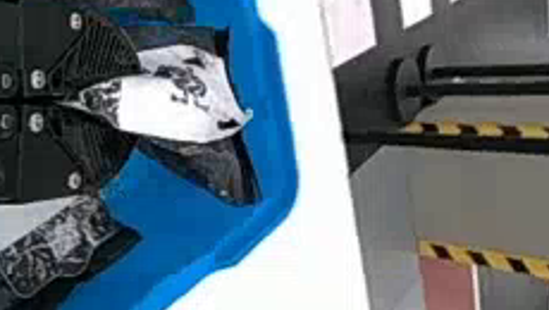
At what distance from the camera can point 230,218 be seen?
1.032 ft

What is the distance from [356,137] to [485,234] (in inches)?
43.69

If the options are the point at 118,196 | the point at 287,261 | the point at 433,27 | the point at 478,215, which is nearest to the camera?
the point at 118,196

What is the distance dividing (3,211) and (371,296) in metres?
2.273

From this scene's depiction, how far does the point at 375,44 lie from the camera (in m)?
2.243

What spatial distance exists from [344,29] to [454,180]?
0.962 metres

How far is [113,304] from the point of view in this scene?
25.6cm

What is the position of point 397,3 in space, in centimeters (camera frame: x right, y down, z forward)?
(59.3, -73.0, 239.8)

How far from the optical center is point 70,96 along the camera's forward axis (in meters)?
0.170

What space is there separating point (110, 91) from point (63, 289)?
12.1 centimetres

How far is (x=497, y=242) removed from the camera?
2.457 meters

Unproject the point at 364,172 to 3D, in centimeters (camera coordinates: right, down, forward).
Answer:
(38.7, 7.3, 222.2)

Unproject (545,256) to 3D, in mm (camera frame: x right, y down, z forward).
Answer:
(1239, 463, 2347)

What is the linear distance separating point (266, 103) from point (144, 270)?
0.384 ft

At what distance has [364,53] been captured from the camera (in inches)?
85.36

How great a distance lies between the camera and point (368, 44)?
7.177 feet

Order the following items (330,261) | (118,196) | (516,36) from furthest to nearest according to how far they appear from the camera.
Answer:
(516,36) > (330,261) > (118,196)

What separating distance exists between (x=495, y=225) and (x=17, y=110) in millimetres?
2561

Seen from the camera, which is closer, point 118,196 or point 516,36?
point 118,196

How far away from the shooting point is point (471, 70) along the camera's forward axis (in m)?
2.487

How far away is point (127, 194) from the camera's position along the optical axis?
326 mm

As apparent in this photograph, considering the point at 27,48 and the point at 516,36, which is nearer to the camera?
the point at 27,48

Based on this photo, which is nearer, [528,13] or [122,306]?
[122,306]
